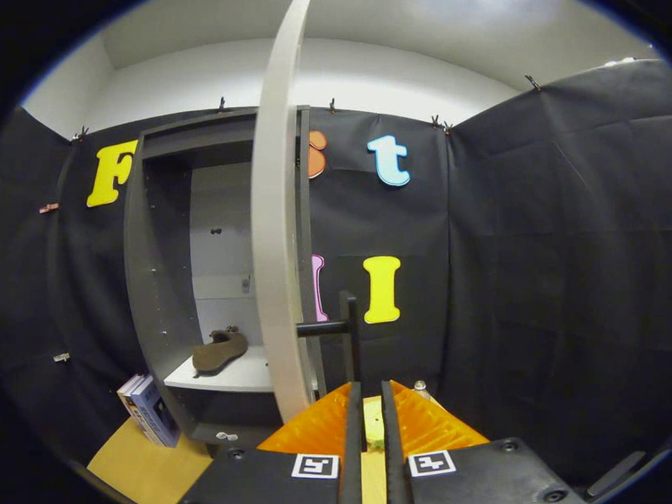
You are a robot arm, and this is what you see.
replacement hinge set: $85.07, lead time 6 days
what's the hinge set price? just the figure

$85.07

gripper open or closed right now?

Nearly closed, small gap

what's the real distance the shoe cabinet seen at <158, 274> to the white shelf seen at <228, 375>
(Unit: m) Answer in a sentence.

The direct distance between the shoe cabinet seen at <158, 274> and the white shelf seen at <228, 375> works out to 0.306 metres.

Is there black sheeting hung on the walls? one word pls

Yes

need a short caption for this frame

Gripper facing a tall cabinet, door ajar

